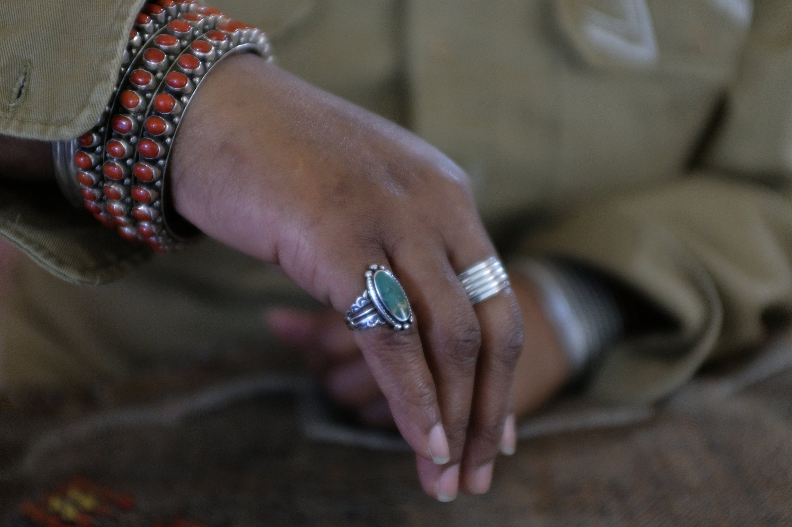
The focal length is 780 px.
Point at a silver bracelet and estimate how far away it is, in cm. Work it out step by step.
Position in the image: (575, 308)
Endpoints: (538, 258), (604, 348)
Span in pixels = √((604 − 538)² + (348 − 258)²) = 112 px
Real span ≈ 6.2 cm
Distance = focal length × real span / span in pixels = 780 × 6.2 / 112 = 43.2 cm
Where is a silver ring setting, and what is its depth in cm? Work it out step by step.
Position in the image: (380, 303)
Endpoints: (359, 329), (397, 280)
Span in pixels = √((397 − 359)² + (329 − 280)²) = 62 px
Real span ≈ 2.0 cm
Distance = focal length × real span / span in pixels = 780 × 2.0 / 62 = 25.2 cm
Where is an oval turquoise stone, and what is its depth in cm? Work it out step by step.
Position in the image: (392, 295)
Endpoints: (377, 271), (407, 320)
Span in pixels = √((407 − 377)² + (320 − 271)²) = 57 px
Real span ≈ 1.9 cm
Distance = focal length × real span / span in pixels = 780 × 1.9 / 57 = 26.0 cm
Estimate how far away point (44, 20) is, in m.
0.276
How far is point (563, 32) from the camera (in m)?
0.449
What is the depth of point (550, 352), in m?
0.413
